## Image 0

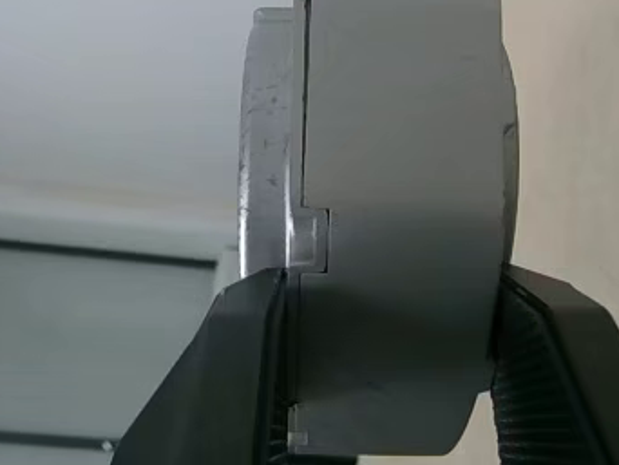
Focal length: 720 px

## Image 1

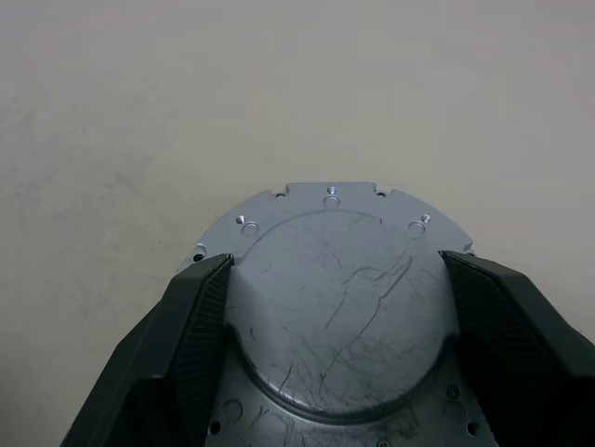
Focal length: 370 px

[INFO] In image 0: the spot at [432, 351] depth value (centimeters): 8.9
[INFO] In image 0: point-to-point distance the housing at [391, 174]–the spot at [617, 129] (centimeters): 18.9
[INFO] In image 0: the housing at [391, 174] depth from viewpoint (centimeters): 8.7
